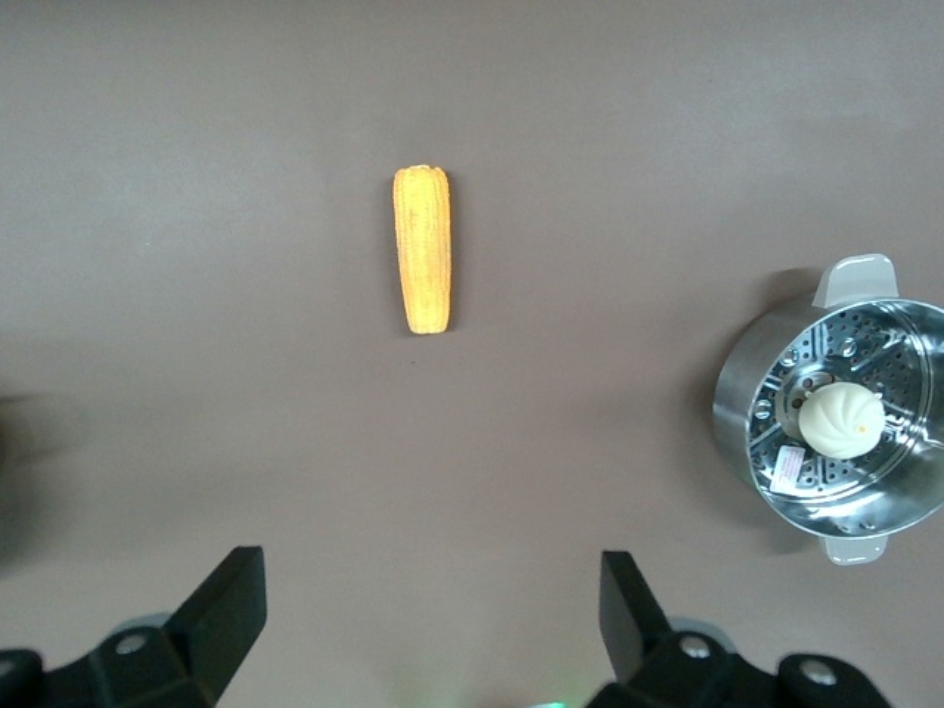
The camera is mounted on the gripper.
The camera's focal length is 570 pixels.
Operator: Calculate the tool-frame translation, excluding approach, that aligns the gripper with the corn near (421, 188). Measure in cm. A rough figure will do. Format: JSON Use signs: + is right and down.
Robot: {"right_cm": -3, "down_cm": -17}
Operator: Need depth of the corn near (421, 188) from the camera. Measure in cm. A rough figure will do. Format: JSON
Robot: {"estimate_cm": 51}
